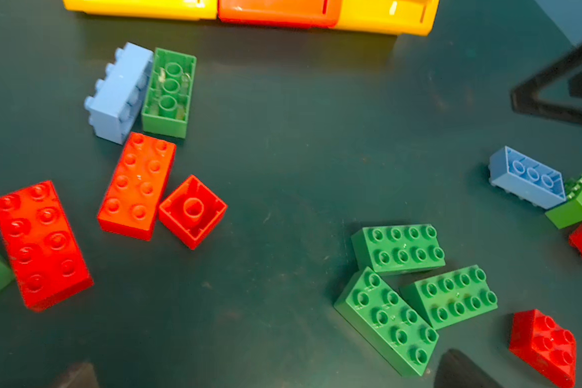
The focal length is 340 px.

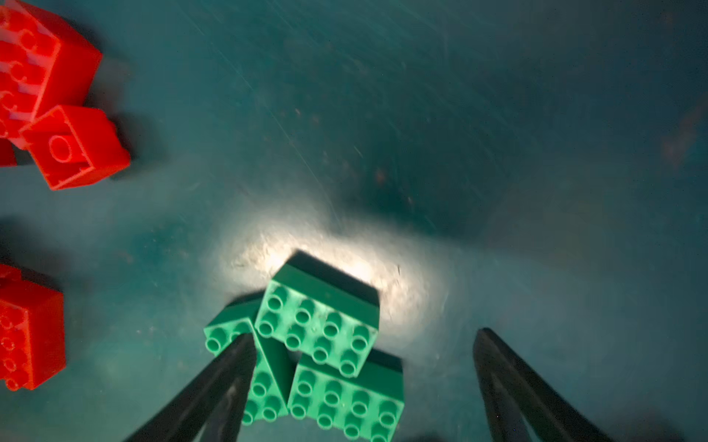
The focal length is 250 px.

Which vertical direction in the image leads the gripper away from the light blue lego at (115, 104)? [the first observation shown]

Down.

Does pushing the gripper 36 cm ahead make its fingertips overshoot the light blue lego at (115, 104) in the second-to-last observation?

Yes.

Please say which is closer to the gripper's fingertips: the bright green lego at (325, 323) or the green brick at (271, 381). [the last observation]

The bright green lego.

